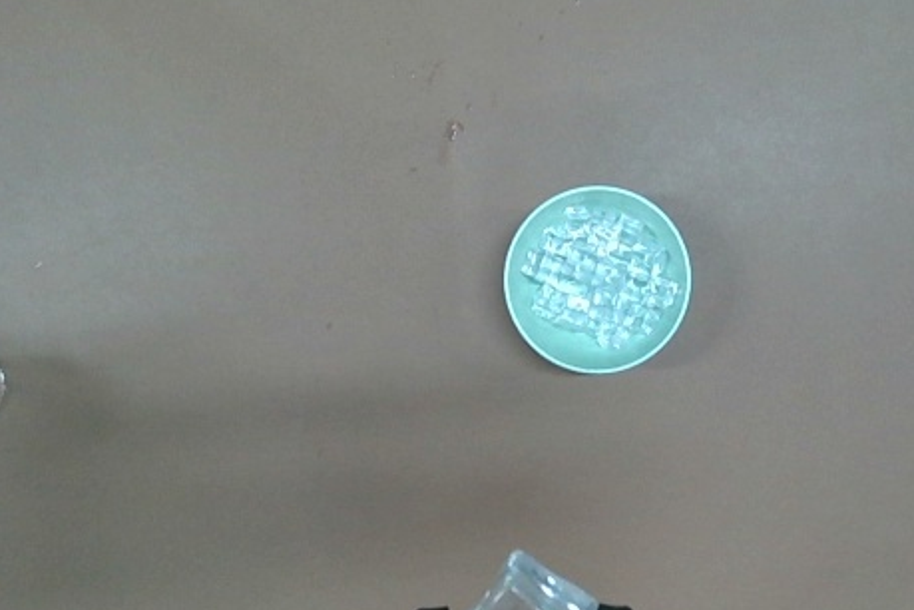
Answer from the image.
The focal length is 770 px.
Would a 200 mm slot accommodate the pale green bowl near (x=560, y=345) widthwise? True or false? True.
